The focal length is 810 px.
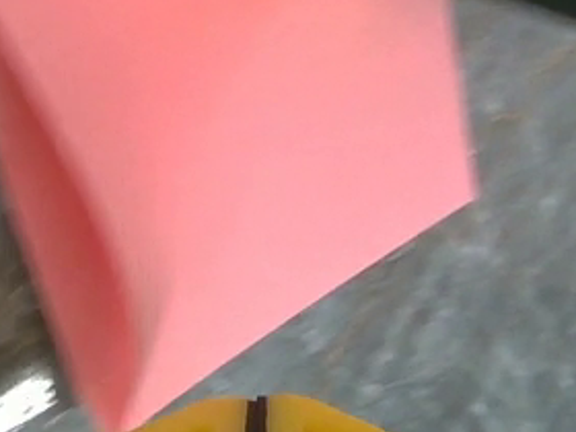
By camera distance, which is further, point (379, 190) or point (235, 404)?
point (379, 190)

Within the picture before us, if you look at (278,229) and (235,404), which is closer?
(235,404)

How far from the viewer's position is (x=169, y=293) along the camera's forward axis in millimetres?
120

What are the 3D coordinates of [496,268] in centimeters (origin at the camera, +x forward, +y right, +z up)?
(17.7, 4.4, -1.1)

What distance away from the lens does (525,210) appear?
18.2cm

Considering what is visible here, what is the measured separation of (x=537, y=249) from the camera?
18.7cm

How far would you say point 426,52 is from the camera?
152mm

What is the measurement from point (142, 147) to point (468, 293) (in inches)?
3.36

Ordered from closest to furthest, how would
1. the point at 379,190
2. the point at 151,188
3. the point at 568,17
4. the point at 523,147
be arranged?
the point at 568,17
the point at 151,188
the point at 379,190
the point at 523,147

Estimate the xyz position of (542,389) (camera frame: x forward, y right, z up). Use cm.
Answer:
(19.6, 5.9, -4.0)

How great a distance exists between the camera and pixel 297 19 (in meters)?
0.129

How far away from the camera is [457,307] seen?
0.556 feet

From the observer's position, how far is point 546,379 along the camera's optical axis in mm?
197

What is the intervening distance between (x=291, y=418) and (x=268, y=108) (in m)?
0.057

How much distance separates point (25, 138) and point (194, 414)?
0.042m

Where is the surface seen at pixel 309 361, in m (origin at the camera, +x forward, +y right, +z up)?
(0.142, 0.004, -0.025)

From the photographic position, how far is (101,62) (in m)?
0.107

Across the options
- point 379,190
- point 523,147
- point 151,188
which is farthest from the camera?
point 523,147

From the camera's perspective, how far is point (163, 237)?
4.66 inches

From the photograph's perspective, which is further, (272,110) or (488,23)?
(488,23)

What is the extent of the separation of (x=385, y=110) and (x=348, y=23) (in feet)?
0.060
